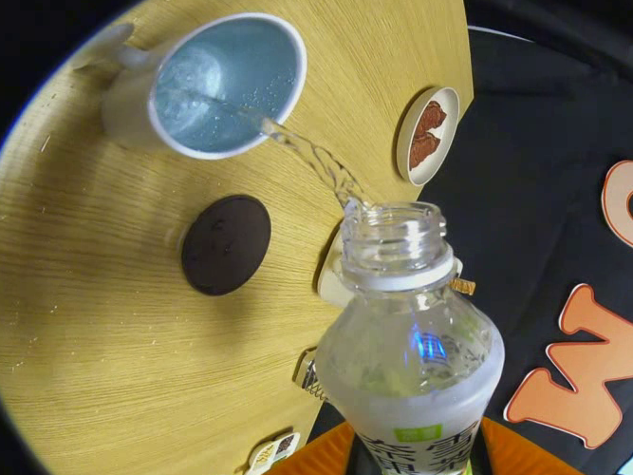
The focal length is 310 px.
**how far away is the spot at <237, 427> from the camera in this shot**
About 40.7 cm.

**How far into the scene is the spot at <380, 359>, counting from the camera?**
The depth is 7.6 cm.

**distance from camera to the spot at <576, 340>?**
Roughly 39.3 cm.

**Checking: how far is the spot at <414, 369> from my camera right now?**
Estimated at 7.1 cm.

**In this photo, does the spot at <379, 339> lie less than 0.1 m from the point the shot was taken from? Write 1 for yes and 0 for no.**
1

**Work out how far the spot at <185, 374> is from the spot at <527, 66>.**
About 105.0 cm, straight-line.

